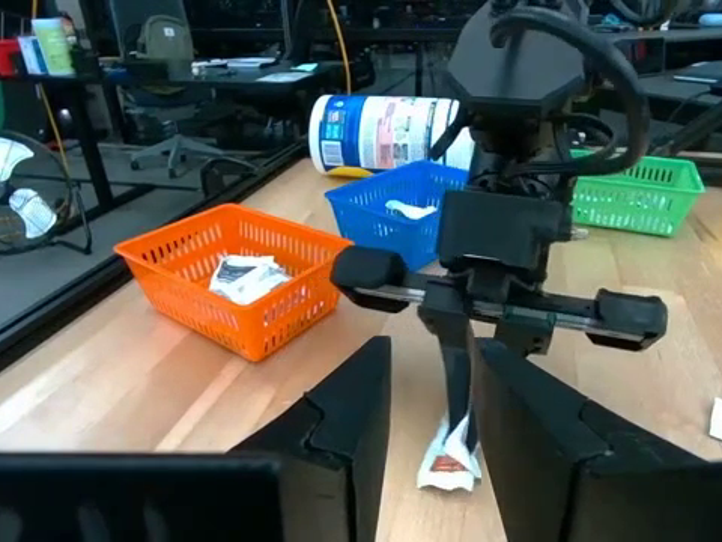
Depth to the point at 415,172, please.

The point at 415,172 sits about 54.7cm away.

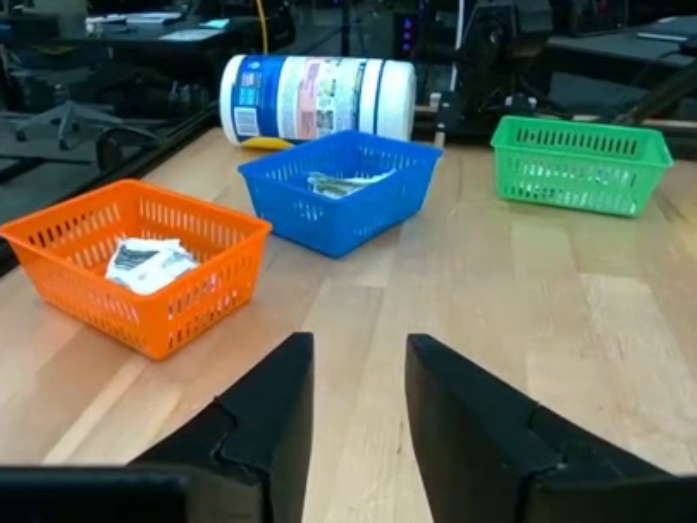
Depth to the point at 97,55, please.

The point at 97,55 sits about 231.5cm away.

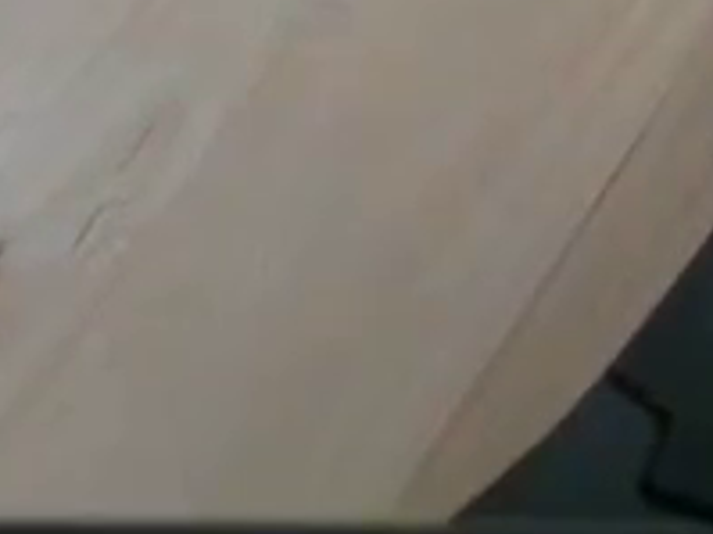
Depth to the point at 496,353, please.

The point at 496,353 sits about 13.6cm away.

